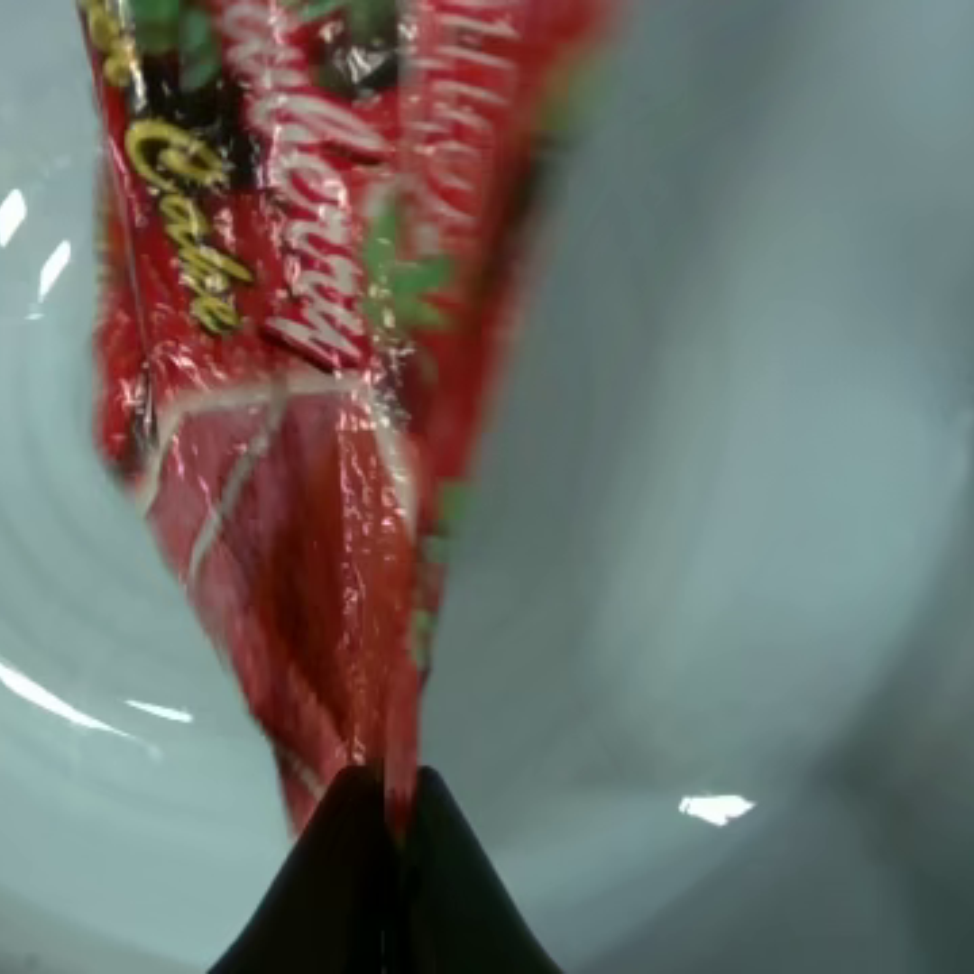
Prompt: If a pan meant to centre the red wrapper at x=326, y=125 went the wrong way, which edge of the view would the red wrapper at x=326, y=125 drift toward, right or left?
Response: Left

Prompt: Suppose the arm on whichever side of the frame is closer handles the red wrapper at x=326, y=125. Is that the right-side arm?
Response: No

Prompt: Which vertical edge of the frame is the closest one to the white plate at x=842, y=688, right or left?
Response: Right

